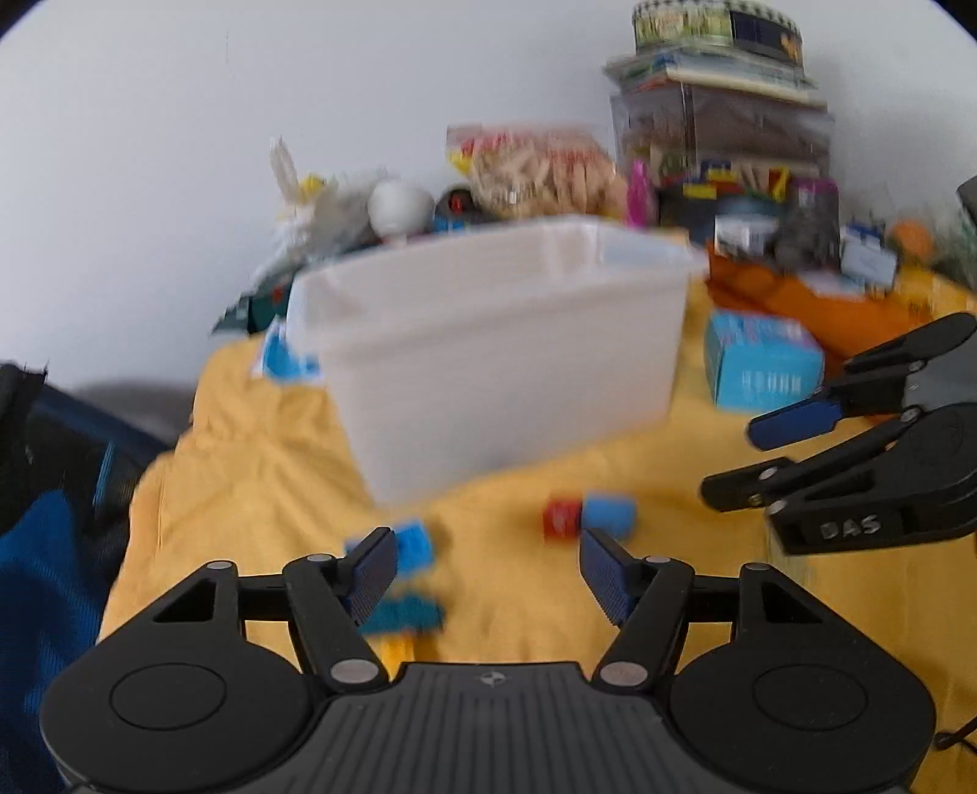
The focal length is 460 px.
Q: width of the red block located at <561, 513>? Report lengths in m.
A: 0.022 meters
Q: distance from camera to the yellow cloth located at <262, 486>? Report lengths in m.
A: 0.299 meters
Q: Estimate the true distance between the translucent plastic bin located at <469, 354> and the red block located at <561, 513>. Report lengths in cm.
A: 10.3 centimeters
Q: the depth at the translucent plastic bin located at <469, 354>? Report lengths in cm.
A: 24.0 centimeters
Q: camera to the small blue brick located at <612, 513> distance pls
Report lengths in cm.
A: 25.2 centimeters
